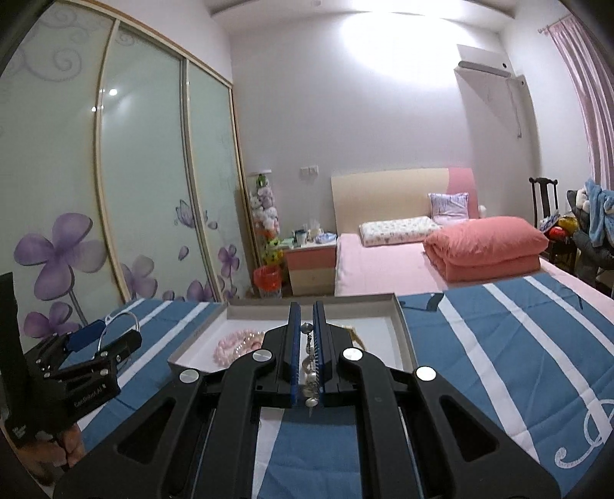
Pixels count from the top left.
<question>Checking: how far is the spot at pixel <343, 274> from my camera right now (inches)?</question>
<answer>54.7 inches</answer>
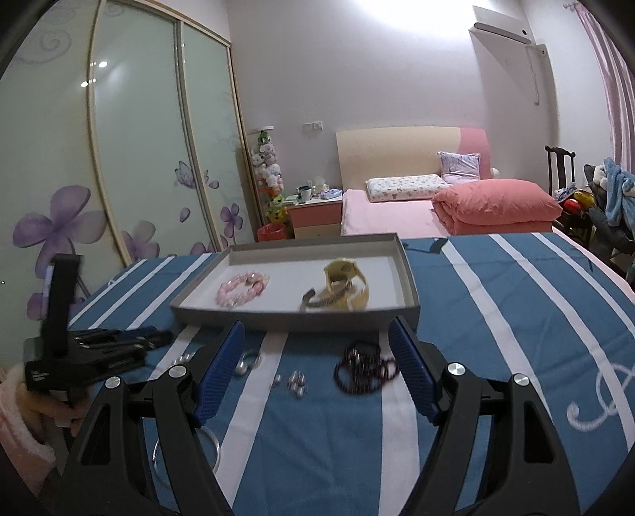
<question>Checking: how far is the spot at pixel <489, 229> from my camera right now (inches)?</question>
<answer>38.5 inches</answer>
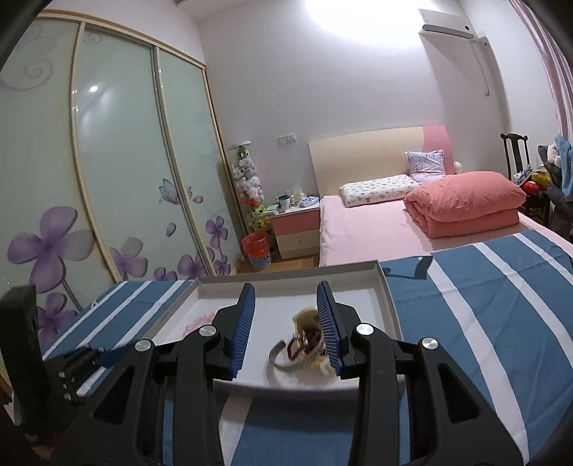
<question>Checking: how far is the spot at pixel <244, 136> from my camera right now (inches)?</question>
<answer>83.4 inches</answer>
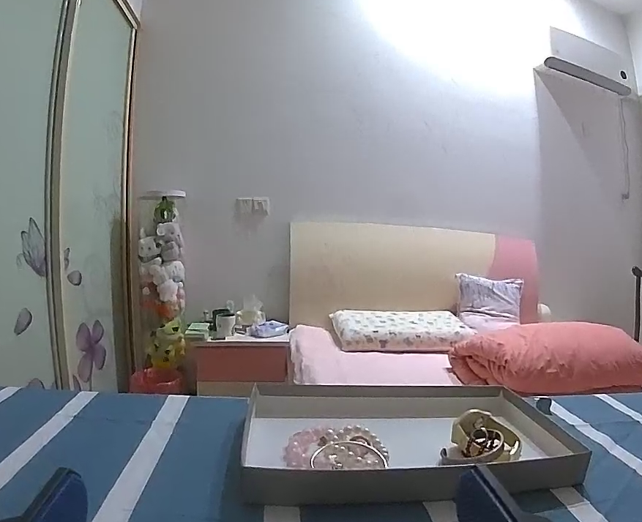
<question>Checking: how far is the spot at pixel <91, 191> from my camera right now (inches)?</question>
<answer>71.1 inches</answer>
